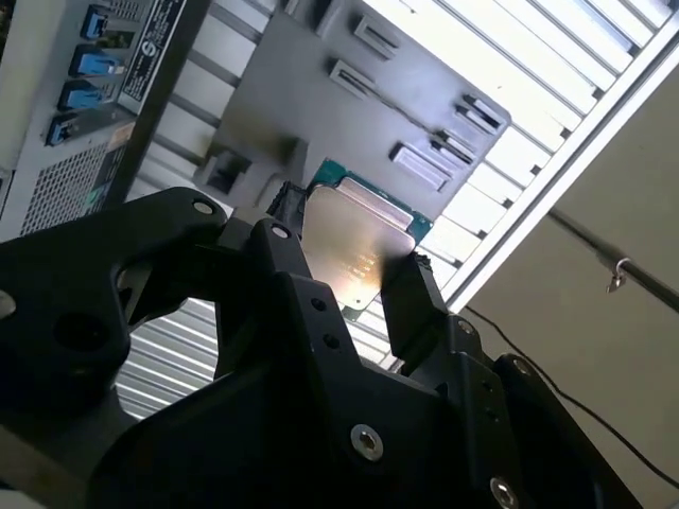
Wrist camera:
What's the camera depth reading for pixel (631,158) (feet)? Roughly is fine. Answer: 4
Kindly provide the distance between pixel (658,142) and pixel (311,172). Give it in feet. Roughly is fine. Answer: 4
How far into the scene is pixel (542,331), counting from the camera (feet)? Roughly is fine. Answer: 5
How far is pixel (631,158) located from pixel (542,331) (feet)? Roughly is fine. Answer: 2
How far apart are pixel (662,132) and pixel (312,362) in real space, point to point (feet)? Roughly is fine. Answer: 5
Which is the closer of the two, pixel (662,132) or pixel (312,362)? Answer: pixel (312,362)
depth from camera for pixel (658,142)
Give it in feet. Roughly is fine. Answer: 4
